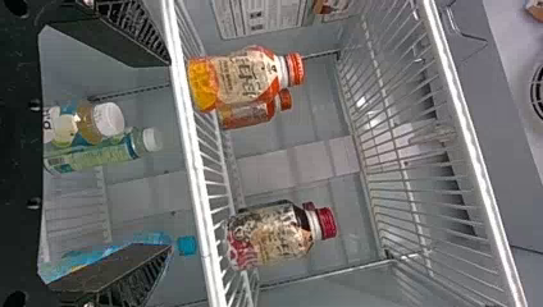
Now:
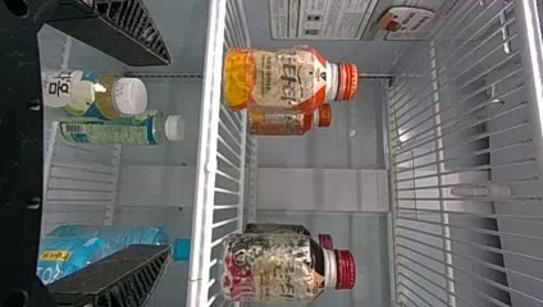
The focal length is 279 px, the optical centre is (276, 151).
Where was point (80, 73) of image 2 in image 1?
[57, 109]
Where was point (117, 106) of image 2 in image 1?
[98, 131]
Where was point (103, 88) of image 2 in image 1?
[82, 118]
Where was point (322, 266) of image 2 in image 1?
[306, 224]
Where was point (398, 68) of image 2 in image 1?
[343, 41]
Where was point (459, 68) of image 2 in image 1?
[388, 35]
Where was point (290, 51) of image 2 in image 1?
[241, 53]
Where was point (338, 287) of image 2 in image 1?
[324, 237]
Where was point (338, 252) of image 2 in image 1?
[318, 210]
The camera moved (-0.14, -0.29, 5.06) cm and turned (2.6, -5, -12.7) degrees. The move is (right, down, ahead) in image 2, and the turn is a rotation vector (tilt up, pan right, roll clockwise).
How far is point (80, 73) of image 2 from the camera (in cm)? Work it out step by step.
Match in image 1: (57, 109)
Lens distortion: small
Corrected for the turn = (57, 109) rotated by (-2.6, 5, 12.7) degrees = (107, 83)
Parallax in x = 107 - 80 = 27 px
Pixels from centre = 107 - 276 = -169 px
Depth = (focal length × move right - pixels from centre × move ahead) / parallax = (279 × (-0.14) - (-169) × 5.06) / 27 = (-39.06 - (-855.14)) / 27 = 816.08 / 27 = 30.2 cm
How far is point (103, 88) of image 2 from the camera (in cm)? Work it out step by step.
Match in image 1: (82, 118)
Lens distortion: small
Corrected for the turn = (82, 118) rotated by (-2.6, 5, 12.7) degrees = (127, 95)
Parallax in x = 127 - 103 = 24 px
Pixels from centre = 127 - 276 = -149 px
Depth = (focal length × move right - pixels from centre × move ahead) / parallax = (279 × (-0.14) - (-149) × 5.06) / 24 = (-39.06 - (-753.94)) / 24 = 714.88 / 24 = 29.8 cm
